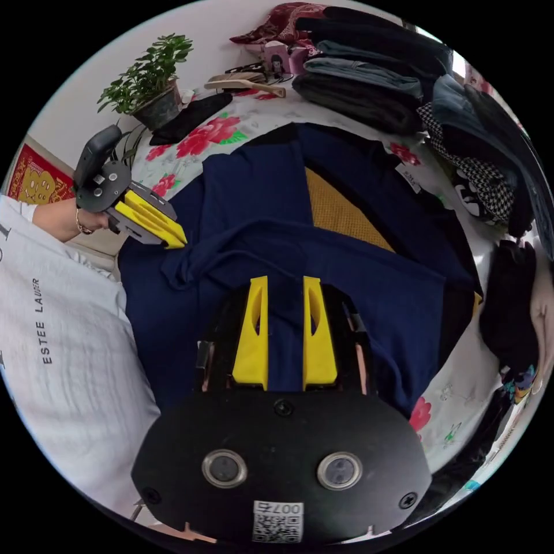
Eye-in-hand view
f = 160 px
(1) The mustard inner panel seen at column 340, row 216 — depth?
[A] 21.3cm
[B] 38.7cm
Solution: [A] 21.3cm
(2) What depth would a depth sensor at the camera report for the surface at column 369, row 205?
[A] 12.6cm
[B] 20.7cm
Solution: [B] 20.7cm
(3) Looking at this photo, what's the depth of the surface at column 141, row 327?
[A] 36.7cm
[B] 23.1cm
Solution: [B] 23.1cm
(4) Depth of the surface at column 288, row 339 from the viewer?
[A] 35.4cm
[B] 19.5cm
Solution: [B] 19.5cm
